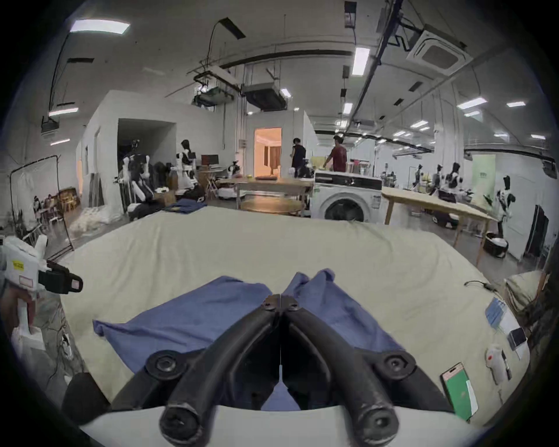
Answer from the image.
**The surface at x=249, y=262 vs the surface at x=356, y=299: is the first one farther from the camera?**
Yes.

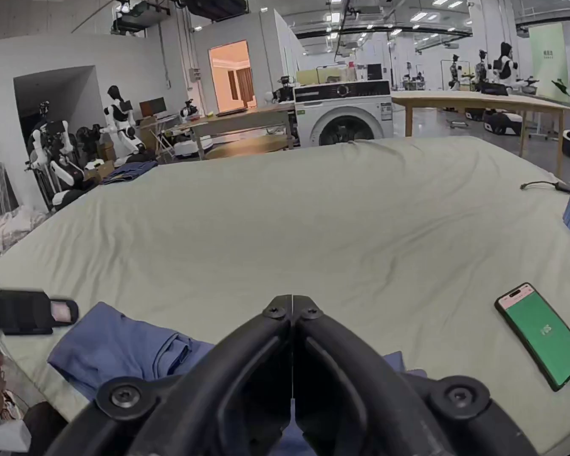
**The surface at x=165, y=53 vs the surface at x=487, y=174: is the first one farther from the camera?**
Yes.

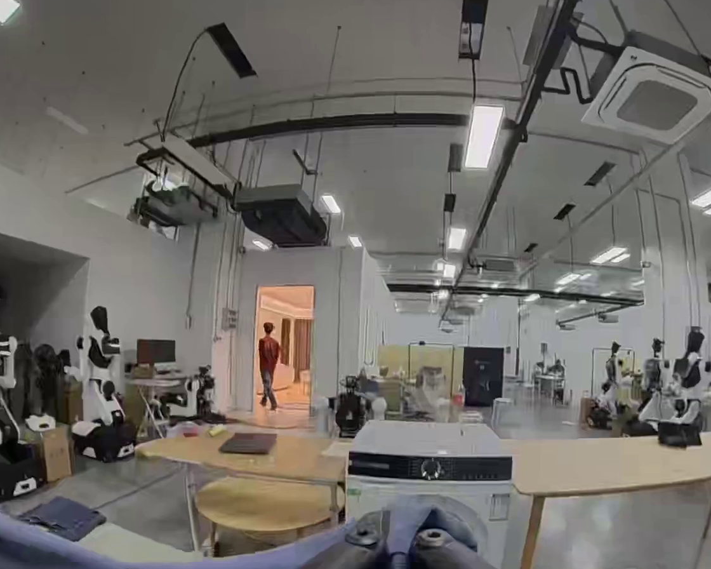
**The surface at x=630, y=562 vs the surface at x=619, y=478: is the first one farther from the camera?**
Yes.

